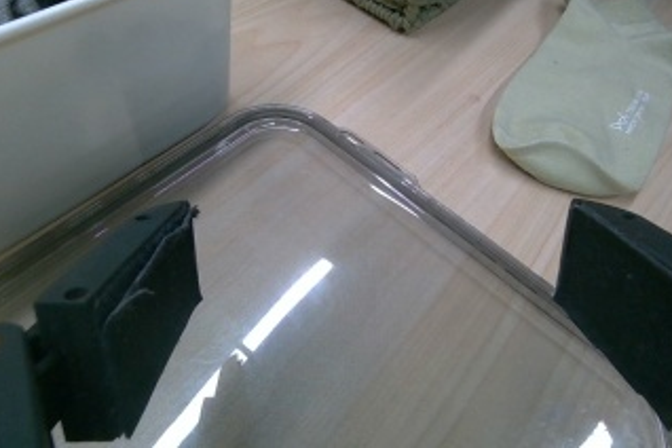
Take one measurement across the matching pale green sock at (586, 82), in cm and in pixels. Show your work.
True size ≈ 7.6 cm
Edges: (538, 51), (664, 132)
Size in the image = √((664 - 538)² + (132 - 51)²) = 150 px
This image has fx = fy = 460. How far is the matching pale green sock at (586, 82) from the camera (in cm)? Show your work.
Distance = focal length × true size / size in the image = 460 × 7.6 / 150 = 23.3 cm
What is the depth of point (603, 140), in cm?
21.9
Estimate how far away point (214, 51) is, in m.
0.16
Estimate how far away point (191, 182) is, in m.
0.17
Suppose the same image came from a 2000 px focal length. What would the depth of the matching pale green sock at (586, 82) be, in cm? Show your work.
Distance = focal length × true size / size in the image = 2000 × 7.6 / 150 = 101.3 cm
